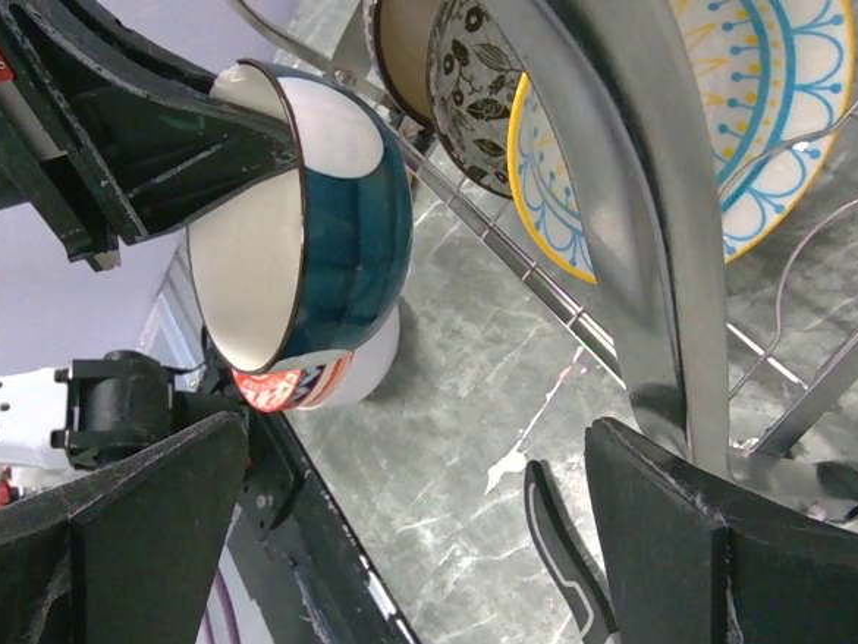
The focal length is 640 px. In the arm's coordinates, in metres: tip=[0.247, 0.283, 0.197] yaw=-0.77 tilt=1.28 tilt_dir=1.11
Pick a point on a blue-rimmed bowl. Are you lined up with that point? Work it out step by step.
Blue-rimmed bowl: pixel (326, 299)
Where the gripper would land if it went straight down: (733, 475)
Offset right in the image ~ -0.057 m
Offset up in the image ~ 0.050 m
Image right, in the arm's axes = (cos(yaw), sin(yaw)) = (cos(-0.77), sin(-0.77)) = (0.718, -0.696)
Image up, in the arm's axes = (-sin(yaw), cos(yaw)) = (0.696, 0.718)
Move = offset right * image right + offset up * image up = -0.057 * (0.718, -0.696) + 0.050 * (0.696, 0.718) = (-0.006, 0.076) m
Goal = tip + move = (0.247, 0.283) + (-0.006, 0.076) = (0.241, 0.359) m
Distance to move = sqrt((-0.006)**2 + 0.076**2) = 0.076 m
Lined up (within 0.02 m)? 0.076 >= 0.02, so no
